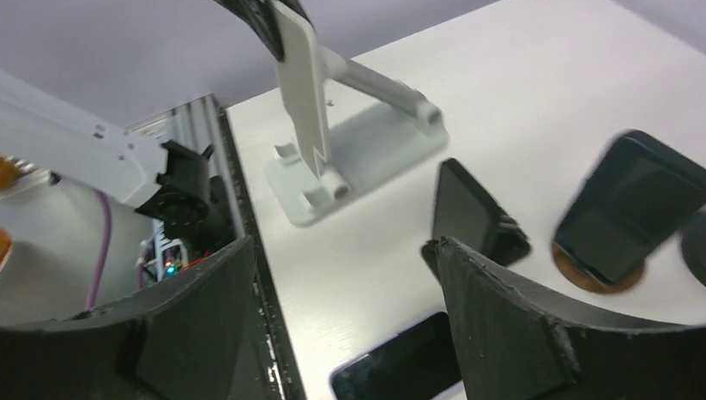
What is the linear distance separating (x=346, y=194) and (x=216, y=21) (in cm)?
53.4

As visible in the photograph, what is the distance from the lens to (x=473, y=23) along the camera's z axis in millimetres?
677

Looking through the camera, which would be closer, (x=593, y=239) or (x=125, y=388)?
(x=125, y=388)

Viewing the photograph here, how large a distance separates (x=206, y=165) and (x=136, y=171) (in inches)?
3.48

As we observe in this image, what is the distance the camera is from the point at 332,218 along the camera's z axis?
1.643 ft

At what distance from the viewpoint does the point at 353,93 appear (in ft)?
2.06

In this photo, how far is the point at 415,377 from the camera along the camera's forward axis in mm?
370

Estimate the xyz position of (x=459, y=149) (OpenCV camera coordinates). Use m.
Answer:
(0.151, -0.071, 0.527)

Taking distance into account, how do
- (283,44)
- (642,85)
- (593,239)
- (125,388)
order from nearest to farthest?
(125,388)
(283,44)
(593,239)
(642,85)

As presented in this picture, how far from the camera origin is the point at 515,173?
491 mm

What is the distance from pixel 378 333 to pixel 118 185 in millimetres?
311

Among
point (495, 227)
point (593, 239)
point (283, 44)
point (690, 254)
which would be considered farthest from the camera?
point (690, 254)

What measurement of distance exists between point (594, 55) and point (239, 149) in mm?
583

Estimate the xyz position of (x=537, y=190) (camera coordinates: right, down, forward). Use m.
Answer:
(0.235, -0.011, 0.472)

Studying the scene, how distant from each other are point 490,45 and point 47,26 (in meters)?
0.68

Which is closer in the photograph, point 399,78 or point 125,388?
point 125,388

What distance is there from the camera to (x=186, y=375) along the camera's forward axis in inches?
3.44

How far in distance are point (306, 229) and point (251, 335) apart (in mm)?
147

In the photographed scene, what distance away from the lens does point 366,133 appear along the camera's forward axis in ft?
0.76

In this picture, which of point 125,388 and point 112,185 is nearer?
point 125,388

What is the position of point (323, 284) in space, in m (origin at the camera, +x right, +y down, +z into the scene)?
(-0.036, 0.103, 0.451)

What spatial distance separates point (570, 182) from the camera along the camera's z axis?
1.542 ft

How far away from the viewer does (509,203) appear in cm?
46.8
